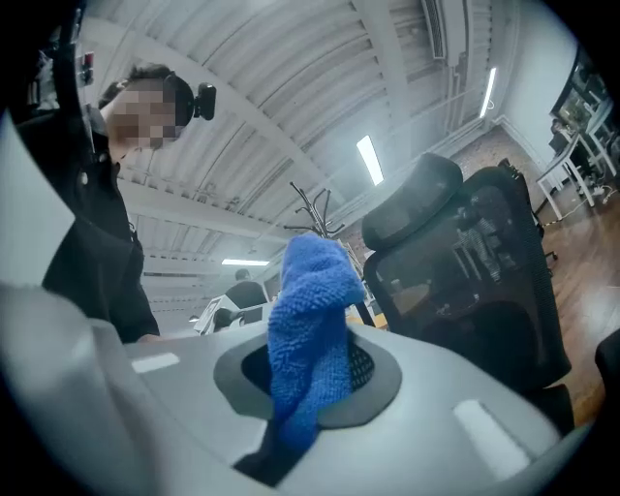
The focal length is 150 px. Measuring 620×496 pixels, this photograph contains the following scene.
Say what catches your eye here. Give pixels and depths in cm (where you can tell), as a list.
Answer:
- cloth (310, 330): 6.8 cm
- backrest (474, 272)

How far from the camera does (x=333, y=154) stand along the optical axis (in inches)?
79.86

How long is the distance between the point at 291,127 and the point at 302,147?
345mm

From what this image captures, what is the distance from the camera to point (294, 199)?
8.706 ft

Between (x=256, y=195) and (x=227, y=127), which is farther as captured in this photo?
(x=256, y=195)

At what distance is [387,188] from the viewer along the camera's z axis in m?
2.722

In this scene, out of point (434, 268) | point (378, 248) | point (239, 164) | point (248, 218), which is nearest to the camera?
point (434, 268)

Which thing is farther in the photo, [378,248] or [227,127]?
[227,127]

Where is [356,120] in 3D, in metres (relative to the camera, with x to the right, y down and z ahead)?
(0.635, -1.724, 1.595)

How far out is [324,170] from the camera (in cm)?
224.0

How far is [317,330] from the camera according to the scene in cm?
6.9

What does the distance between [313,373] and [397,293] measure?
39.6 cm

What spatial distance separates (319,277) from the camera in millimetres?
79

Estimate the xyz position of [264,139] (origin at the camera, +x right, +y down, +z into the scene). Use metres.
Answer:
(-0.550, -1.281, 1.497)

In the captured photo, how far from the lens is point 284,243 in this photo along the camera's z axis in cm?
363.6

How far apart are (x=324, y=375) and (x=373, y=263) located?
445mm

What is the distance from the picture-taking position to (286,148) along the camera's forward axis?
1568 mm

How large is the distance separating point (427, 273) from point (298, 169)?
7.316 ft
